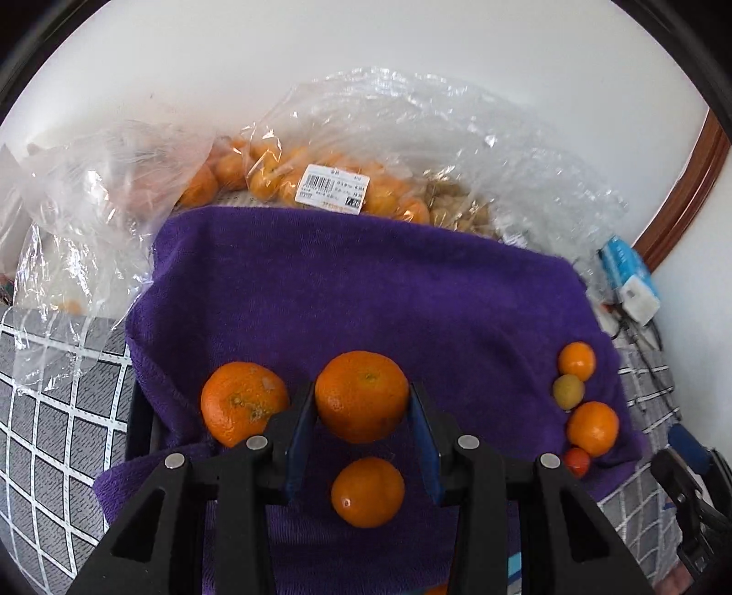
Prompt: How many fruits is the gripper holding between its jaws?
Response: The gripper is holding one fruit.

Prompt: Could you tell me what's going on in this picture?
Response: A black gripper is holding an orange citrus fruit above a purple cloth with other round fruits on it, while plastic bags of more produce sit behind.

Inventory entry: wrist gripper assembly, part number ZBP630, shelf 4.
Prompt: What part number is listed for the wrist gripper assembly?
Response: The part number listed is ZBP630.

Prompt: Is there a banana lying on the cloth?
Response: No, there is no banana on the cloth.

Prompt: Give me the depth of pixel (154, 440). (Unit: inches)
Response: 3.6 inches or so.

